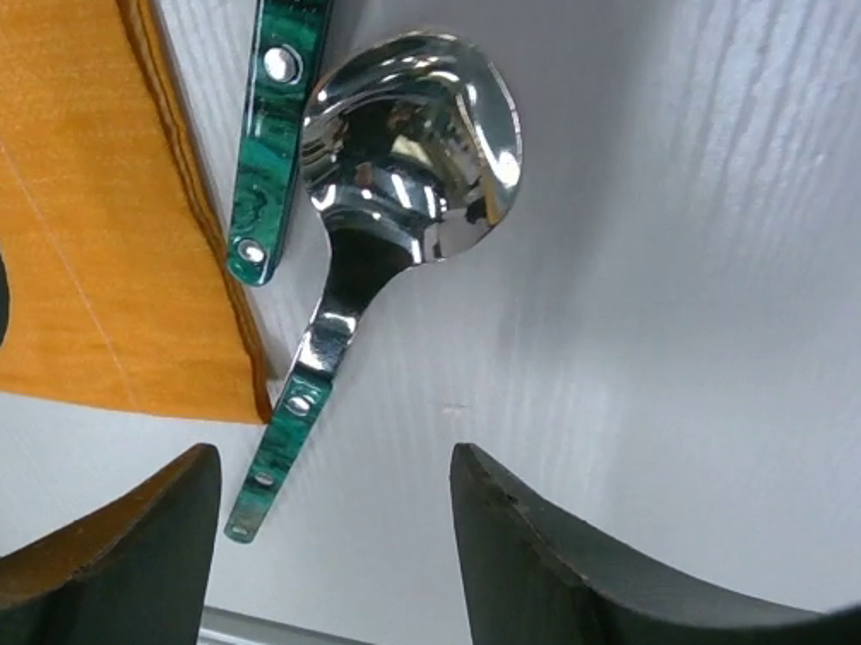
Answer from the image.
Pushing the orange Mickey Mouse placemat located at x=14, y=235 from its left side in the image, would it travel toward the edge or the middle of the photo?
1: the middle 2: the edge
1

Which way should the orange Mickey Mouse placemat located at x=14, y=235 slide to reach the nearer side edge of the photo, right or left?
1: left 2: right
1

